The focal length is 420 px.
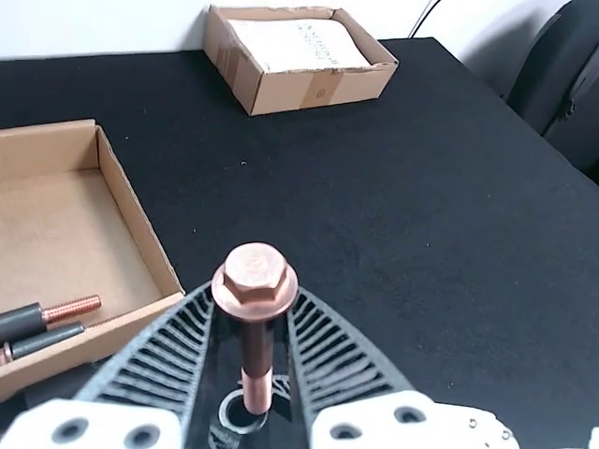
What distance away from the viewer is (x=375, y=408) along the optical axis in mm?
74

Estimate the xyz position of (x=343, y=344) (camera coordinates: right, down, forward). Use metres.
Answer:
(0.009, 0.027, 0.094)

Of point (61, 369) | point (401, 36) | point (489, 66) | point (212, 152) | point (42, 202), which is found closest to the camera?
point (61, 369)

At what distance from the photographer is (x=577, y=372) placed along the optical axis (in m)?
0.335

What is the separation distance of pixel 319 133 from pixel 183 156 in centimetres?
14.9

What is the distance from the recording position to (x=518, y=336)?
34.3 cm

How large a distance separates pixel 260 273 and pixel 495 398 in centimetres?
27.1

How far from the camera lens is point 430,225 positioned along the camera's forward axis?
402mm

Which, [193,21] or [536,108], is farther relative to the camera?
[536,108]

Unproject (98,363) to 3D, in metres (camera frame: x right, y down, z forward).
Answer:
(-0.123, 0.085, 0.258)

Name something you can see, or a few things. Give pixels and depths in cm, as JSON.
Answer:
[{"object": "copper hex bolt", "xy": [254, 282], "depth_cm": 10.5}, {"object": "cardboard box", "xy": [132, 215], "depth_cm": 30.1}]

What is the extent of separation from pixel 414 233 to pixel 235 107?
222 mm

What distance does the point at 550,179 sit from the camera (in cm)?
51.6

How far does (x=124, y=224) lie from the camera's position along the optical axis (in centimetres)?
31.3

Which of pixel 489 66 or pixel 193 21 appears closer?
pixel 193 21

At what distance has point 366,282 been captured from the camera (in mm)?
339

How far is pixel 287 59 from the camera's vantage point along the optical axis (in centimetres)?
44.6

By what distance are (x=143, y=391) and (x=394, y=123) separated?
1.531ft
